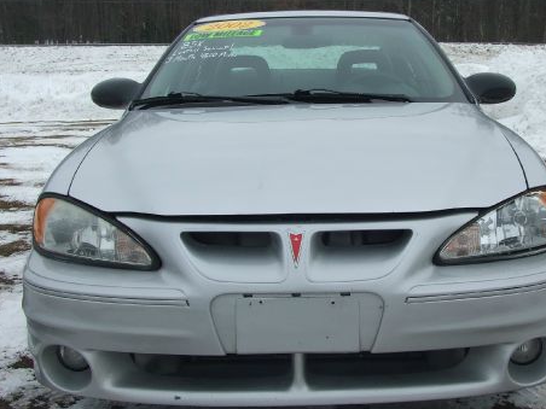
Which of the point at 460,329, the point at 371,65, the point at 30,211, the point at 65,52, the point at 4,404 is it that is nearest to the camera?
the point at 460,329

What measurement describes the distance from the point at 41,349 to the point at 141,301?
1.30 ft

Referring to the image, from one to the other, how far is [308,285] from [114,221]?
587 millimetres

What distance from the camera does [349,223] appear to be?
1.72 meters

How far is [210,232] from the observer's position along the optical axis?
1.77m

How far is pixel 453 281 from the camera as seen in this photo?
170 cm

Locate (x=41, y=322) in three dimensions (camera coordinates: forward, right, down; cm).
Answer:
(188, -64, 33)

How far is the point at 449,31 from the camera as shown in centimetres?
4850

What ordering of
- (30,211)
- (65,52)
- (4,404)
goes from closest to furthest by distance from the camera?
(4,404)
(30,211)
(65,52)

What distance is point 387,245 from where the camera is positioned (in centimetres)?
176

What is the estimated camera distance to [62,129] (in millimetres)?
14557

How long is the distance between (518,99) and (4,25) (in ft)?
141

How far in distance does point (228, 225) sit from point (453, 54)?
33449mm

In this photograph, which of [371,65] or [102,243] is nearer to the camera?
[102,243]

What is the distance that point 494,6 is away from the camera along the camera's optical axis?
1856 inches

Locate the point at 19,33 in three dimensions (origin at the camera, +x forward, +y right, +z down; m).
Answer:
(46.31, -17.28, -11.74)

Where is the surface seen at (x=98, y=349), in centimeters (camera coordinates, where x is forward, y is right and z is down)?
(181, -47, 39)

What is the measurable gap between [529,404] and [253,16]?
7.66ft

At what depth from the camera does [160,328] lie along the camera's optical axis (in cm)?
173

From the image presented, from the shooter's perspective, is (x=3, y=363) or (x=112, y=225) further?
(x=3, y=363)

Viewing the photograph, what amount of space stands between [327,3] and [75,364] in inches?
1887

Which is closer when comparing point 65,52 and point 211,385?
point 211,385

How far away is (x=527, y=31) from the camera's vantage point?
4724cm
